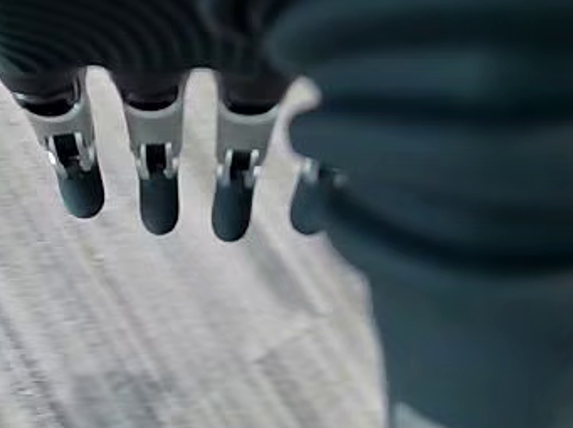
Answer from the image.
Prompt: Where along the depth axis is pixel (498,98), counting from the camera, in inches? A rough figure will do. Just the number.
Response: 2

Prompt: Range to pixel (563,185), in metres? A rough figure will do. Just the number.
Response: 0.05

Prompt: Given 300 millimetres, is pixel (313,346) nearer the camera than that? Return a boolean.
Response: false

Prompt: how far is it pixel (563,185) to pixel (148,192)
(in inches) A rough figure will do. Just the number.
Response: 7

